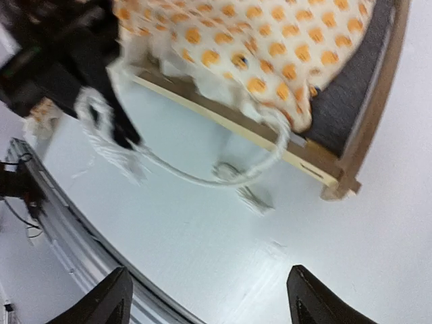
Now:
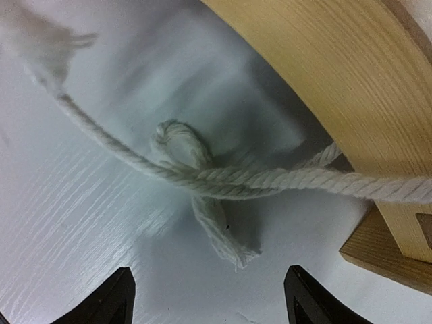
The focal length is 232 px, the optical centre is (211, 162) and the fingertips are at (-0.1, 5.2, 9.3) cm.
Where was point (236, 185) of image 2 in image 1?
[246, 178]
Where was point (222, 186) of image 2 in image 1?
[241, 181]
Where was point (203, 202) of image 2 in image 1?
[239, 191]
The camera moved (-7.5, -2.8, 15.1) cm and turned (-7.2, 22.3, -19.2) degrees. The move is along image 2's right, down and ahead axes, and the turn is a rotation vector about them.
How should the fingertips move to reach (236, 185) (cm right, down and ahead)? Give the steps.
Match in image 1: (246, 178)
Lens distortion: small
Without the rotation = (246, 178) rotated by (7.2, -22.3, 19.2) degrees = (154, 144)
Disparity in x = 154 − 236 = -82 px
Pixels from centre = 154 − 211 = -57 px
Depth = (focal length × move right − pixels from centre × move ahead) / disparity = (232 × (-7.5) − (-57) × 15.1) / (-82) = (-1740 − (-860.7)) / (-82) = -879.3 / (-82) = 10.7 cm
Right of the camera = (x − centre x) × depth / focal length = (236 − 211) × 10.7 / 232 = 1.2 cm
Down from the camera = (y − centre y) × depth / focal length = (185 − 162) × 10.7 / 232 = 1.1 cm
From the fingertips = (right, down, depth) − fingertips = (1.2, 1.1, 10.7) − (-0.1, 5.2, 9.3) = (1.3, -4.1, 1.4) cm
Would the fingertips close on that exact spot? no
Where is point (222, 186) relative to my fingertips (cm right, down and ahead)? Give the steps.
Match in image 1: (241, 181)
Lens distortion: small
Without the rotation = (241, 181) rotated by (7.2, -22.3, 19.2) degrees = (148, 146)
Disparity in x = 148 − 222 = -74 px
Pixels from centre = 148 − 211 = -63 px
Depth = (focal length × move right − pixels from centre × move ahead) / disparity = (232 × (-7.5) − (-63) × 15.1) / (-74) = (-1740 − (-951.3)) / (-74) = -788.7 / (-74) = 10.7 cm
Right of the camera = (x − centre x) × depth / focal length = (222 − 211) × 10.7 / 232 = 0.5 cm
Down from the camera = (y − centre y) × depth / focal length = (186 − 162) × 10.7 / 232 = 1.1 cm
From the fingertips = (right, down, depth) − fingertips = (0.5, 1.1, 10.7) − (-0.1, 5.2, 9.3) = (0.6, -4.1, 1.4) cm
Would the fingertips close on that exact spot? no
